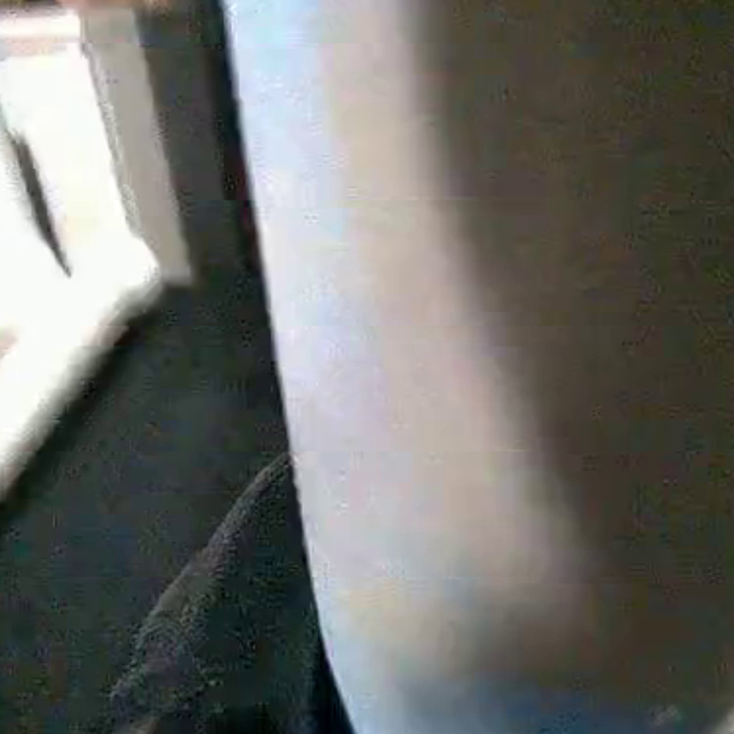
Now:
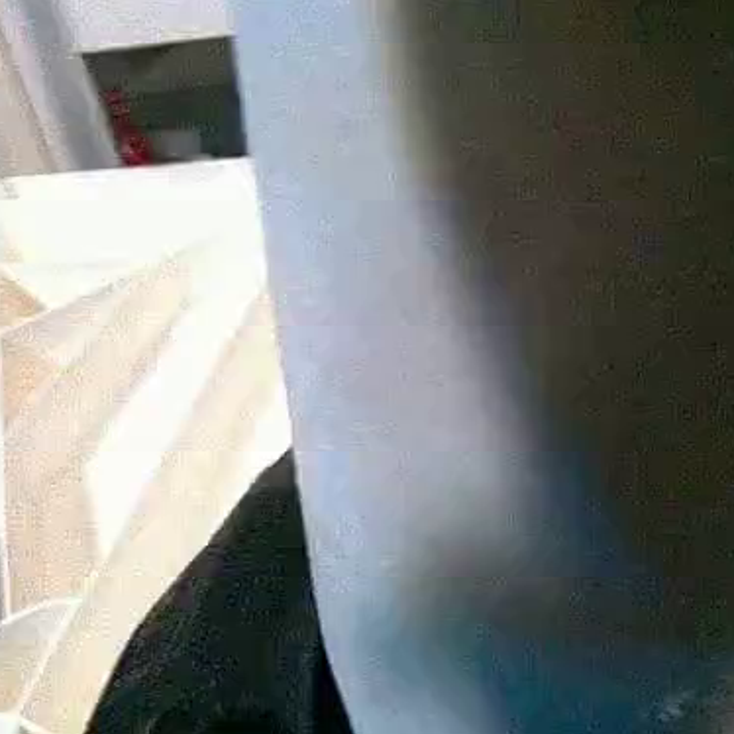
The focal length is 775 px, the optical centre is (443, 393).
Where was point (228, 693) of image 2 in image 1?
on the gripper
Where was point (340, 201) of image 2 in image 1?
moved
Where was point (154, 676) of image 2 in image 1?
on the gripper
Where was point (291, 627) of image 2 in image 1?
on the gripper
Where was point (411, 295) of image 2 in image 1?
moved
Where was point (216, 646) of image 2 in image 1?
on the gripper
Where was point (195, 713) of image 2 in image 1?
on the gripper
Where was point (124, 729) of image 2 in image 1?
on the gripper
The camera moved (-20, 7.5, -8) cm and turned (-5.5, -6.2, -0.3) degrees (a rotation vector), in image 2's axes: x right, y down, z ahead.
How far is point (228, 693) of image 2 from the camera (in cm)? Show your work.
Match in image 1: it moves with the camera, so can't triangulate
Estimated depth: about 6.5 cm
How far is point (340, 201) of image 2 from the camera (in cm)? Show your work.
Match in image 1: it moved, so can't triangulate
Estimated depth: about 4.4 cm
